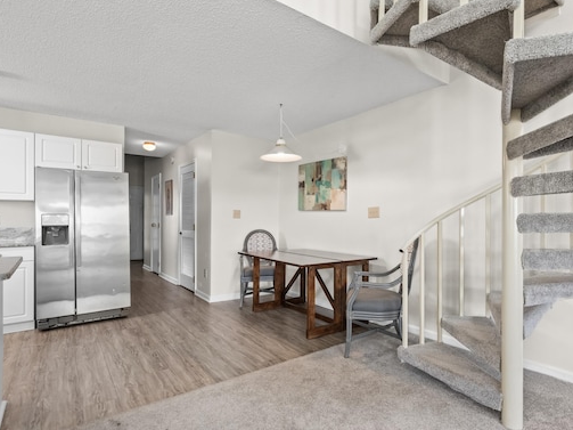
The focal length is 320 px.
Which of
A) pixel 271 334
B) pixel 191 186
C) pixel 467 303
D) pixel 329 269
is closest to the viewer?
pixel 467 303

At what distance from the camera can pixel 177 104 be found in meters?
3.65

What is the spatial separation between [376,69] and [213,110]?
196cm

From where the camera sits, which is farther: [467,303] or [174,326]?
[174,326]

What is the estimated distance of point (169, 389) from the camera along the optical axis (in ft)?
7.57

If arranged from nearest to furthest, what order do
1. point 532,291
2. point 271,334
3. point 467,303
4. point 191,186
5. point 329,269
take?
point 532,291 → point 467,303 → point 271,334 → point 329,269 → point 191,186

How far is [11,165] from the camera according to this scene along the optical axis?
12.1 feet

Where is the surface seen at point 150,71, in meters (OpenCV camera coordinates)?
(-1.12, -1.20, 2.83)

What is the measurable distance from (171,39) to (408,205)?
8.29 feet

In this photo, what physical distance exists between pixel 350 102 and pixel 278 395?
9.28ft

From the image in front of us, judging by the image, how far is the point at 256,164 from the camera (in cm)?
511

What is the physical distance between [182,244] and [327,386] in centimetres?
409

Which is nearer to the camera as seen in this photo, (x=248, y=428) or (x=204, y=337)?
(x=248, y=428)

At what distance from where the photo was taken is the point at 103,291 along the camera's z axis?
13.0 ft

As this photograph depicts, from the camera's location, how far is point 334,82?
2938mm

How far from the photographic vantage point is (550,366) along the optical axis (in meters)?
2.24

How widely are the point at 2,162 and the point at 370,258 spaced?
399cm

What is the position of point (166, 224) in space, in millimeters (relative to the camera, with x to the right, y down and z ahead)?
(-2311, 182, 6567)

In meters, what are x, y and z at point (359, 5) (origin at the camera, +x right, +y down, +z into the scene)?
(0.52, -1.46, 2.23)

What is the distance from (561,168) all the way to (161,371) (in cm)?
336

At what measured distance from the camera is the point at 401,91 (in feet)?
10.2

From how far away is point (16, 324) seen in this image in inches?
143

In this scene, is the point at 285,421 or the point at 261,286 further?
the point at 261,286
